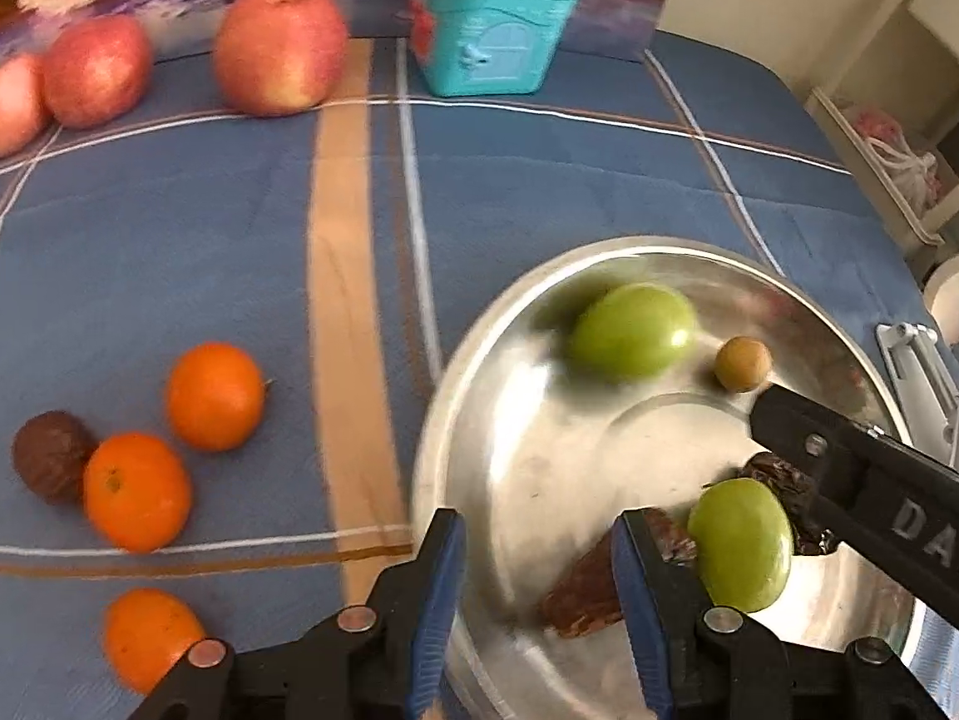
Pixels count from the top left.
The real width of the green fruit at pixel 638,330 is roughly 39 millimeters.
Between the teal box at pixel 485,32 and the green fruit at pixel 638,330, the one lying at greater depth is the teal box.
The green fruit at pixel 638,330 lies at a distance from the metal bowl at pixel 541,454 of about 57 millimeters.
